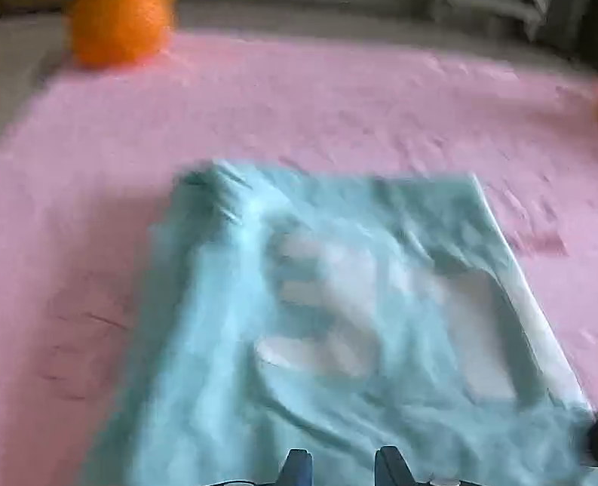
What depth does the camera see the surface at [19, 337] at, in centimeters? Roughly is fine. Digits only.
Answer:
23
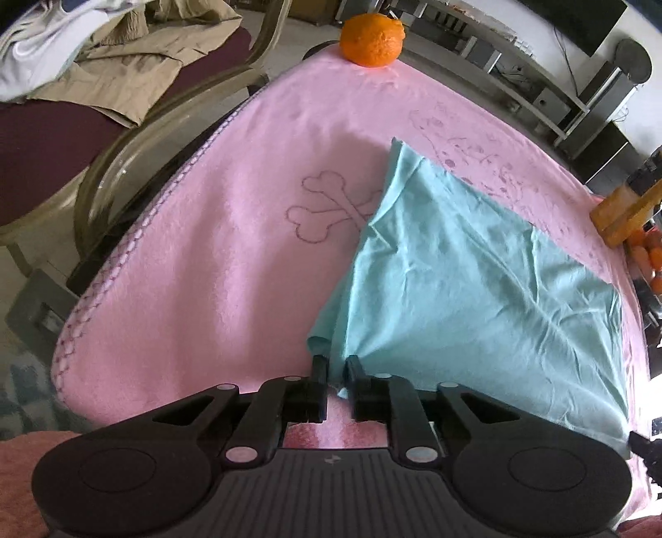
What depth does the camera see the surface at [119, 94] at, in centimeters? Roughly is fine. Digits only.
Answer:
14
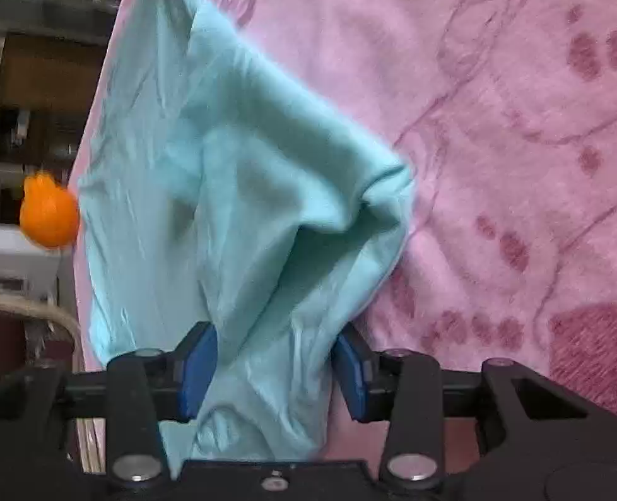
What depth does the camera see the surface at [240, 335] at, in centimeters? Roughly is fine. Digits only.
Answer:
19
